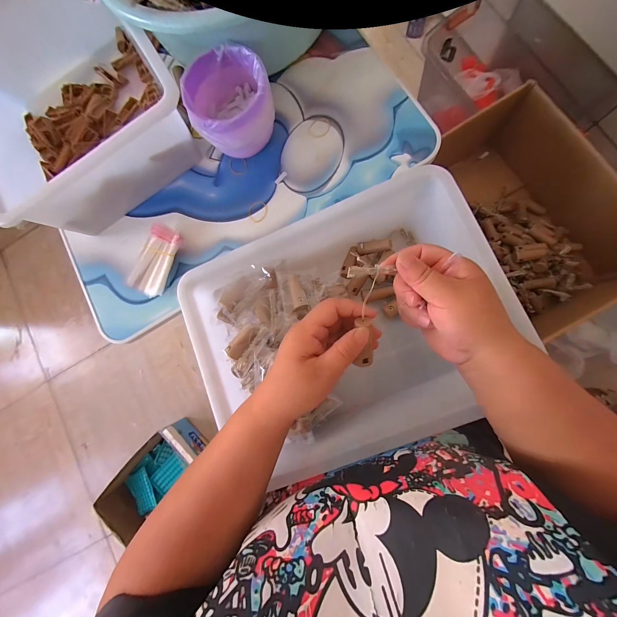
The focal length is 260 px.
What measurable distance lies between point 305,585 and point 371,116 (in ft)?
1.749

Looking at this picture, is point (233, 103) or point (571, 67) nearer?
point (233, 103)

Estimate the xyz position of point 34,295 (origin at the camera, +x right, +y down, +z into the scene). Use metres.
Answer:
(-1.154, -0.053, 1.113)

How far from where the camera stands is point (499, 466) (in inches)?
8.05

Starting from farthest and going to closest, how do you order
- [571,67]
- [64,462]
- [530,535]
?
[64,462] → [571,67] → [530,535]

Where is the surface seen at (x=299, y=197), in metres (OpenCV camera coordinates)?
(-0.014, -0.168, 0.401)

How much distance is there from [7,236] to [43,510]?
1.137 metres

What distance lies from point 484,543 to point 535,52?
1.157m

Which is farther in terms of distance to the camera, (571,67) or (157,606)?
(571,67)

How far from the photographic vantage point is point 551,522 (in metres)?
0.160

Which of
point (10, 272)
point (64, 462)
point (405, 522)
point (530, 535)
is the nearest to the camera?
point (530, 535)

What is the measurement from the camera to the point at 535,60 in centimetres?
74.5

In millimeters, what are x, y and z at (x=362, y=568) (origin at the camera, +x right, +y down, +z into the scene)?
(37, 179, 182)

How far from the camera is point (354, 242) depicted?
421 millimetres

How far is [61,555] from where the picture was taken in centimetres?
96.6

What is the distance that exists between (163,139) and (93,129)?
0.194 metres

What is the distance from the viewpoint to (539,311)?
1.738ft

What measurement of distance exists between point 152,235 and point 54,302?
3.612 ft

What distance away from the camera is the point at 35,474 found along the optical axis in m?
0.970

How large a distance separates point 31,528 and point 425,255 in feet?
5.506

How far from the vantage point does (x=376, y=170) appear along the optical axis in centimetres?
38.6

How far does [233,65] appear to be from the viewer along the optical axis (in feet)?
1.192

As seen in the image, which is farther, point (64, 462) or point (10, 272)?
point (10, 272)
